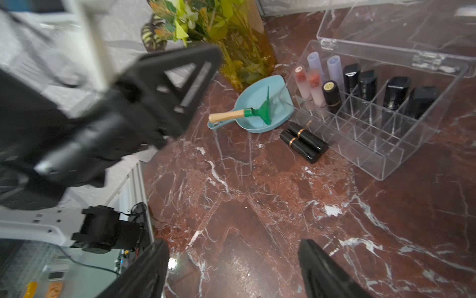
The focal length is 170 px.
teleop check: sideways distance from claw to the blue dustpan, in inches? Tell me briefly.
Roughly 1.9 inches right for the blue dustpan.

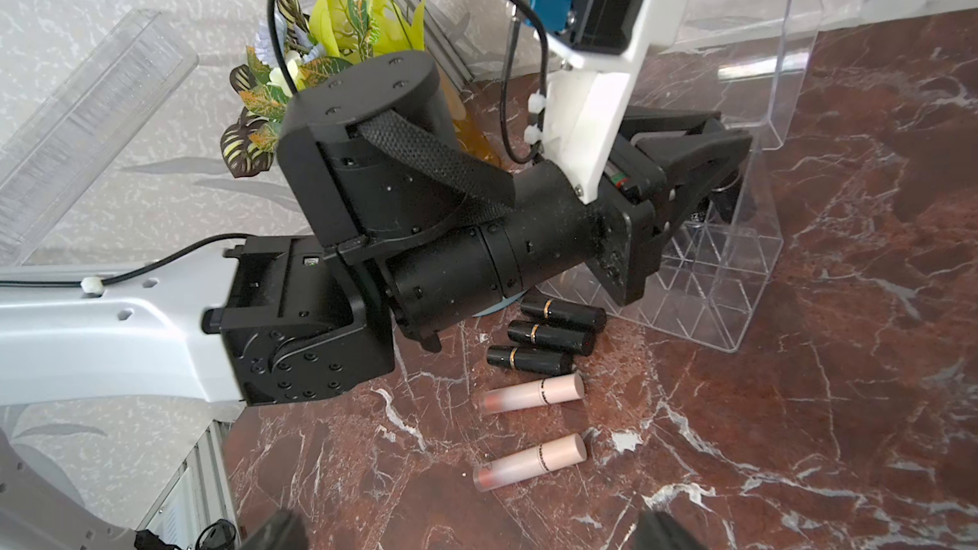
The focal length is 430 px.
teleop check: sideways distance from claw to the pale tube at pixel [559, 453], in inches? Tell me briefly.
Roughly 2.6 inches right for the pale tube at pixel [559, 453].

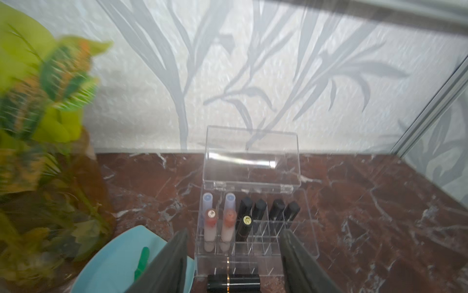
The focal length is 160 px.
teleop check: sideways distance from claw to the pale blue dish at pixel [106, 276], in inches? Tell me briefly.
Roughly 7.3 inches left for the pale blue dish.

